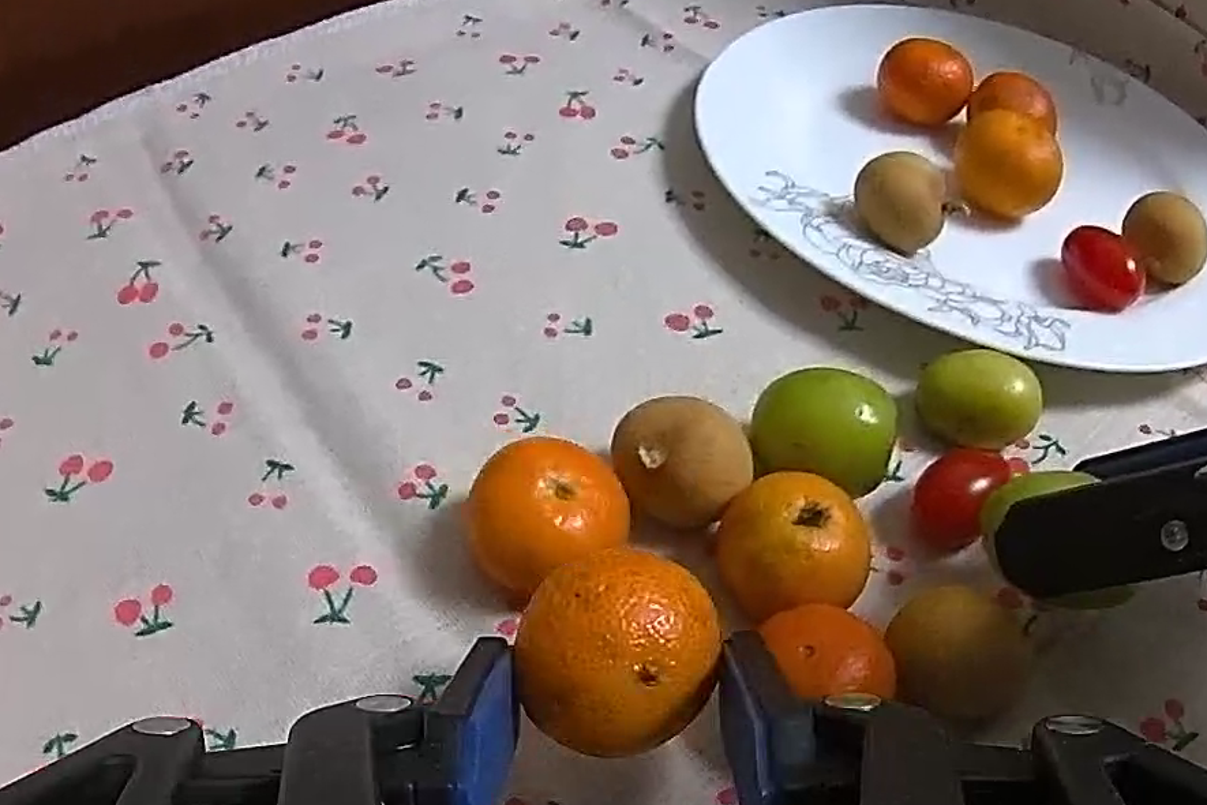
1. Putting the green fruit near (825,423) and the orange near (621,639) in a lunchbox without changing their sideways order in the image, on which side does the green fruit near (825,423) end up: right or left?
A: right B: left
A
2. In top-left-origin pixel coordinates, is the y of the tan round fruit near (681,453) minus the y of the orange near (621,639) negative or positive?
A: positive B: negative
B
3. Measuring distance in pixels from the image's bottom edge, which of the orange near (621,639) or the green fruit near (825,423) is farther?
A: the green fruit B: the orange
A
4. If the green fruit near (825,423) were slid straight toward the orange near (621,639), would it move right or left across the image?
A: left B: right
A
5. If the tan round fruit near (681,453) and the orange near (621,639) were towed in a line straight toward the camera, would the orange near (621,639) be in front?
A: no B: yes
B
